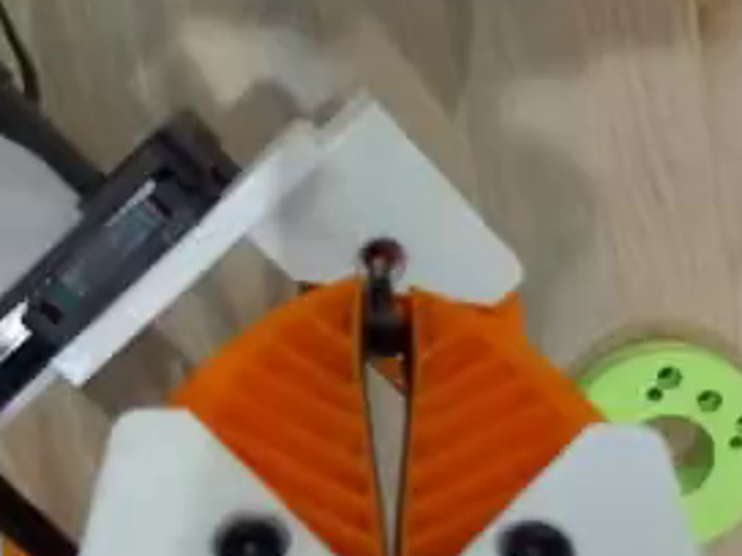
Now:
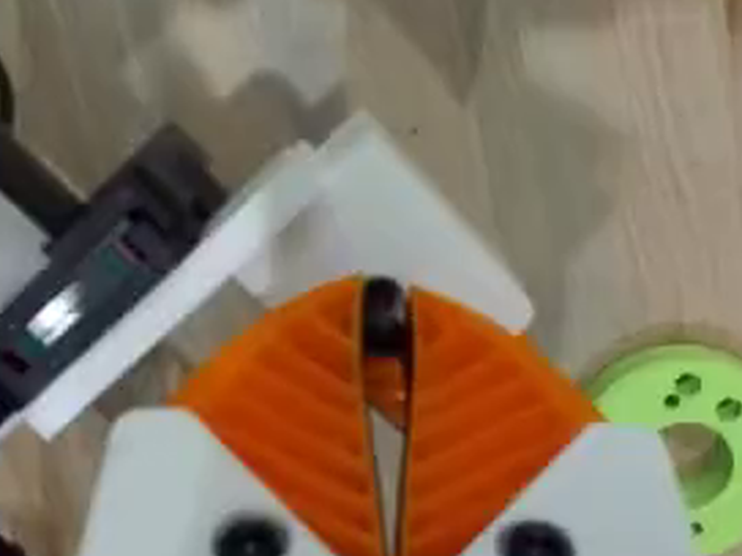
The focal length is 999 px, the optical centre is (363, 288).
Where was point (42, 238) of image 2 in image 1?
[74, 197]
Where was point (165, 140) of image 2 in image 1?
[181, 119]
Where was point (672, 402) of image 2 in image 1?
[654, 395]
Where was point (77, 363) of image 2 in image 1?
[106, 314]
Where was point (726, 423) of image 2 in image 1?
[706, 415]
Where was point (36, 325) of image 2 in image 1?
[69, 278]
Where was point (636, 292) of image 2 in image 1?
[619, 291]
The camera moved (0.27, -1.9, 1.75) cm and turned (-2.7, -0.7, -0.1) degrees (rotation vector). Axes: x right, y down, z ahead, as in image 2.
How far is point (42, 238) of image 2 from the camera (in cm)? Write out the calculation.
Same point in image 1: (74, 197)
Lens distortion: small
Corrected for the turn = (74, 197) rotated by (2.7, 0.7, 0.1) degrees = (86, 149)
Parallax in y = 149 - 238 = -89 px
Pixels from centre = 149 - 288 = -139 px
Depth = (focal length * move down - pixels from centre * move ahead) / parallax = (999 * (-1.9) - (-139) * 1.75) / (-89) = (-1898.1 - (-243.25)) / (-89) = -1654.85 / (-89) = 18.6 cm
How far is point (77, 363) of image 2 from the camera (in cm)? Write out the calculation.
Same point in image 1: (106, 314)
Lens distortion: small
Corrected for the turn = (106, 314) rotated by (2.7, 0.7, 0.1) degrees = (119, 266)
Parallax in y = 266 - 363 = -97 px
Pixels from centre = 266 - 288 = -22 px
Depth = (focal length * move down - pixels from centre * move ahead) / parallax = (999 * (-1.9) - (-22) * 1.75) / (-97) = (-1898.1 - (-38.5)) / (-97) = -1859.6 / (-97) = 19.2 cm
